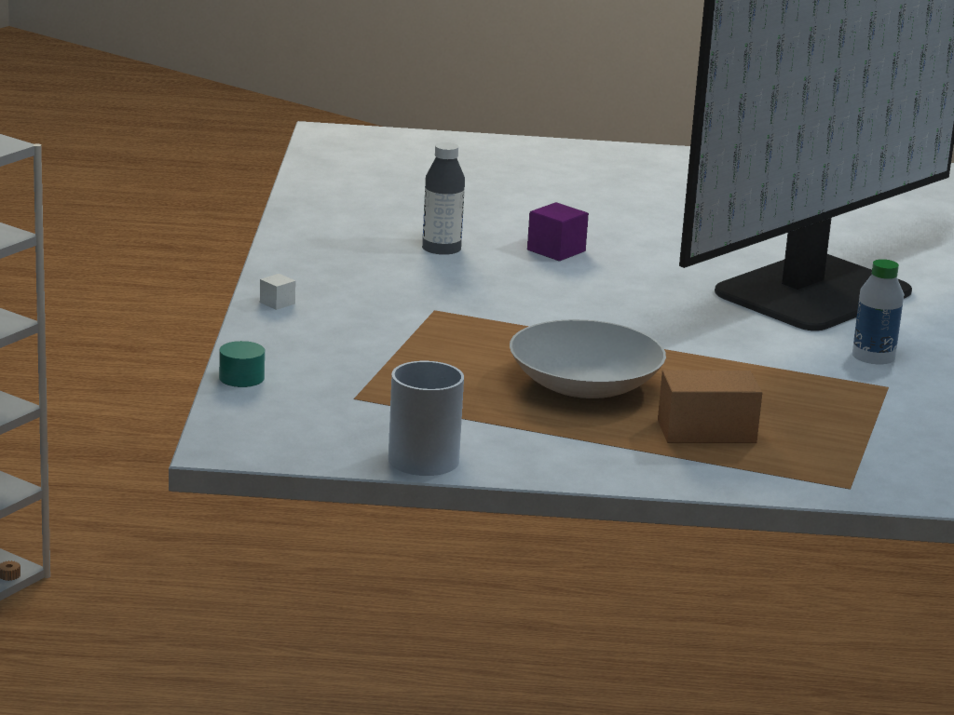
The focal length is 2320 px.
- the bottle at [443, 202] vs the cylinder at [241, 364], which is further away
= bottle
- the monitor at [811, 138] vs the spot at [229, 74], which is further away
= spot at [229, 74]
- the spot at [697, 666] vs the spot at [446, 226], which is further away
= spot at [697, 666]
- the spot at [457, 415] vs the spot at [839, 184], which is further away
= spot at [839, 184]
- The cube at [278, 291] is how far from the camera? (in feet) Leave out the unit.
= 9.1
- What is the direct line distance between the cube at [278, 291] and the cylinder at [241, 364]? (in feet) Leave out the unit.
= 0.8
